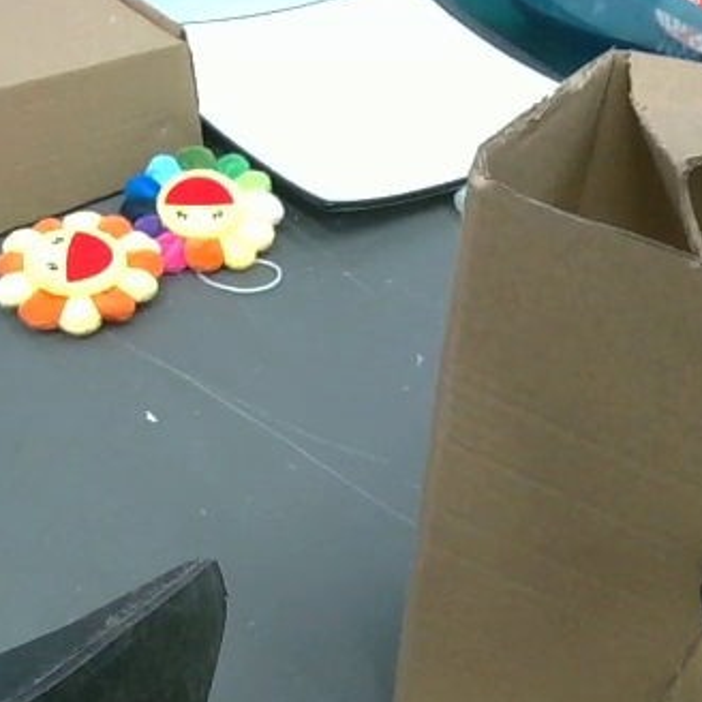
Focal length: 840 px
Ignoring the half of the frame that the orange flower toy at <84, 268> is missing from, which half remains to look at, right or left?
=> left
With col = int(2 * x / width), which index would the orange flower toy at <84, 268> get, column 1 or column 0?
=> column 0
